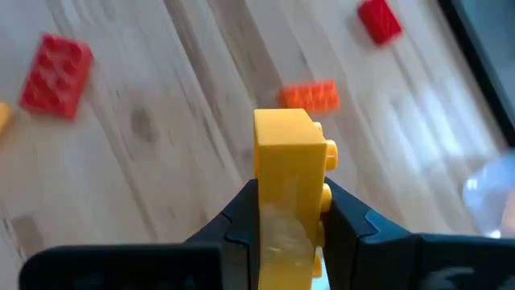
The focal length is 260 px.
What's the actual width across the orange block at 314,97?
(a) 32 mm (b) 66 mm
(a)

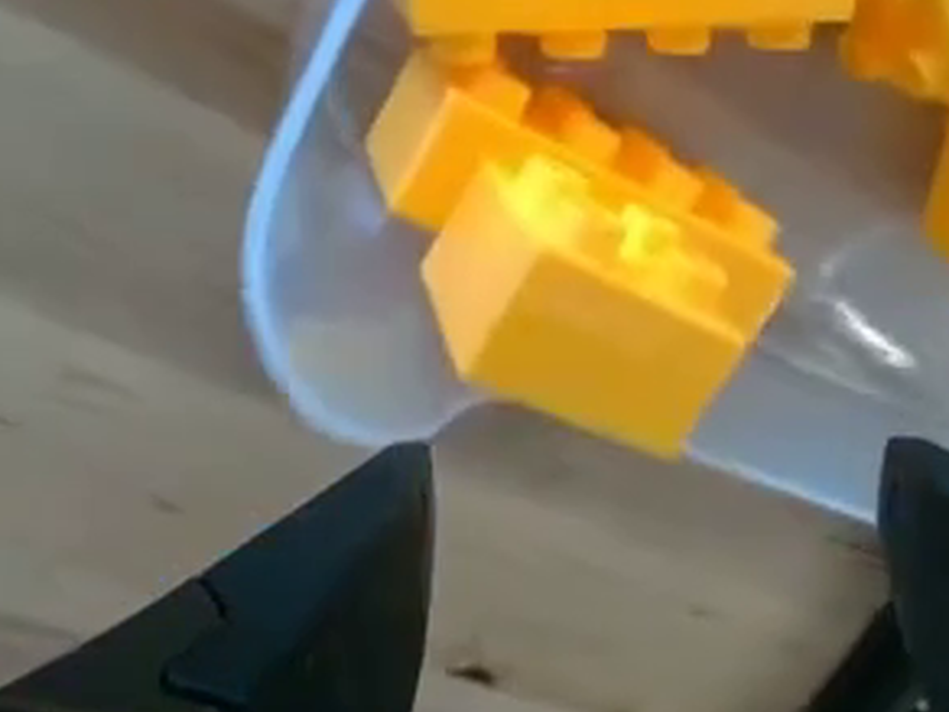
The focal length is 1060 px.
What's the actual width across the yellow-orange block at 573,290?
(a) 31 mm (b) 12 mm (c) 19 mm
(a)

